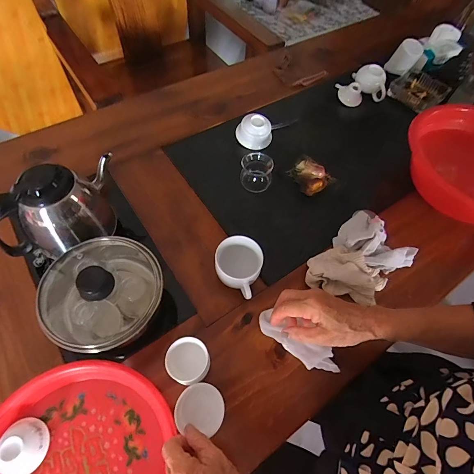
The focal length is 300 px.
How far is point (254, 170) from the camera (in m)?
0.590
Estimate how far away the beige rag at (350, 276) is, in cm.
51.9
